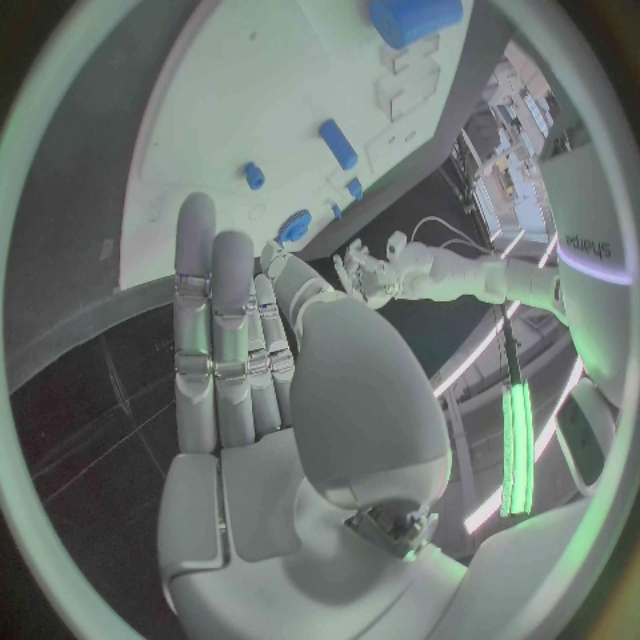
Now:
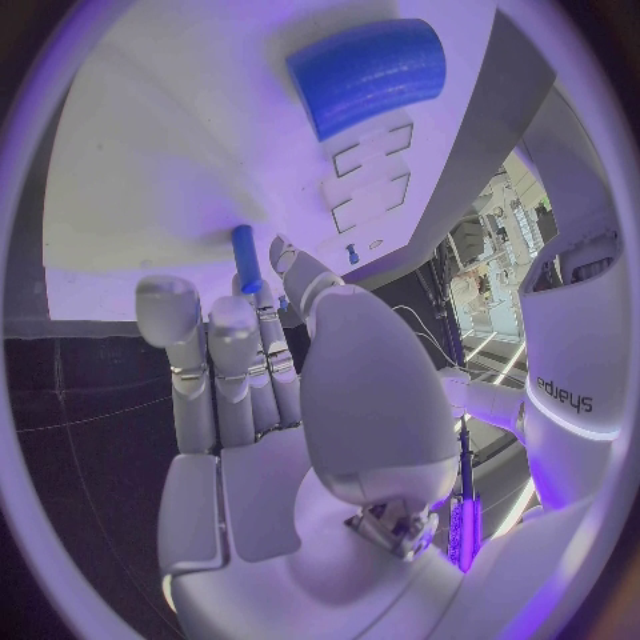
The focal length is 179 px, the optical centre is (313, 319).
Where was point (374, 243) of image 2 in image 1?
[409, 135]
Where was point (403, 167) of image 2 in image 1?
[434, 64]
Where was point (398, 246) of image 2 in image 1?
[425, 138]
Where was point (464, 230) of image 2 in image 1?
[477, 123]
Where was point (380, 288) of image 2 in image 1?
[408, 193]
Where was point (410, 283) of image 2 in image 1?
[434, 183]
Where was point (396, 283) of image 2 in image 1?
[422, 184]
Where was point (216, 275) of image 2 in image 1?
[289, 182]
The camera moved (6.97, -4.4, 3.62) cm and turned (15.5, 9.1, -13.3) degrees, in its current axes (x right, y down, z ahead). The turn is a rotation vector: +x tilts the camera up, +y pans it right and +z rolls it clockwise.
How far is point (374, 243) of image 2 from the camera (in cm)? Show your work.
In image 1: (409, 135)
Lens distortion: too large to triangulate
Estimated depth ≈ 25.1 cm
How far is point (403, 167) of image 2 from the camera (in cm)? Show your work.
In image 1: (434, 64)
Lens distortion: too large to triangulate
Estimated depth ≈ 10.4 cm
